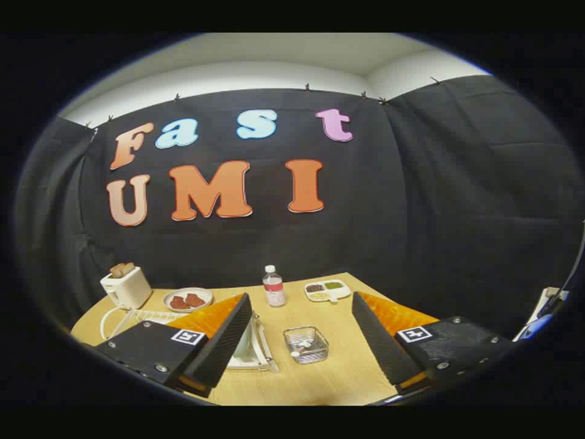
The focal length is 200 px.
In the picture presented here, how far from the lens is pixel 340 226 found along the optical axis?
33.10 inches

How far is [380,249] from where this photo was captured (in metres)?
0.857

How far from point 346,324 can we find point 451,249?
58.7 cm

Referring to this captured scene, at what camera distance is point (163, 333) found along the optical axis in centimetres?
6.3

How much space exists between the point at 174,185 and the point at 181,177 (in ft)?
0.156

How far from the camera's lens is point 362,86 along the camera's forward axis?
88.4cm

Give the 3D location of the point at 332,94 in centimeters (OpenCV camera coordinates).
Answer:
(19.6, -72.4, 79.9)

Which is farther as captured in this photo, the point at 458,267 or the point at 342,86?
the point at 342,86

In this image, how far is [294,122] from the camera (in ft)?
2.555

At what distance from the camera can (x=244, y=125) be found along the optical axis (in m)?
0.743

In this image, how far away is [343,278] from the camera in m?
0.763

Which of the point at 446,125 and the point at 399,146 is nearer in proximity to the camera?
the point at 446,125

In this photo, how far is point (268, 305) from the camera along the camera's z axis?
603 mm

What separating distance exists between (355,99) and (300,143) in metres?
0.456

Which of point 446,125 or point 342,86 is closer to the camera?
point 446,125

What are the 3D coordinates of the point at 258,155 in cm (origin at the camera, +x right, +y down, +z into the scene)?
(-13.7, -29.7, 76.5)

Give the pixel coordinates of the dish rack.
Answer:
[264, 347]

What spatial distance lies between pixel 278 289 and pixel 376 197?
24.23 inches
